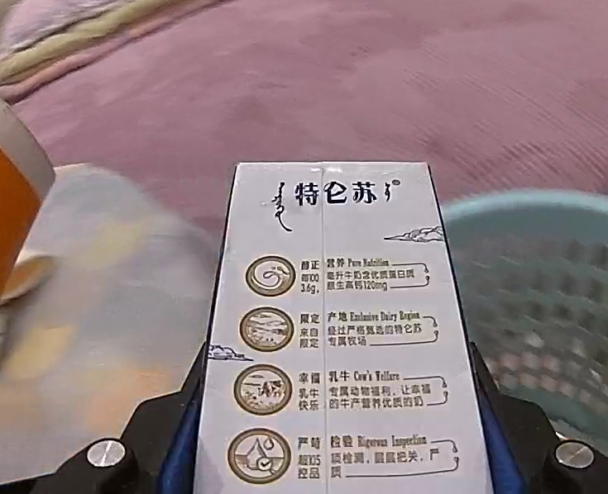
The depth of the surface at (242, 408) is 97 millimeters.
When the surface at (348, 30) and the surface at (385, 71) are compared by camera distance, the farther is the surface at (348, 30).
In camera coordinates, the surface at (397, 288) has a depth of 114 millimeters.
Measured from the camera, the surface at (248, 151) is 765 millimeters away.
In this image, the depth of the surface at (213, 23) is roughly 1326 millimeters.
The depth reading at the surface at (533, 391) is 392 millimeters.
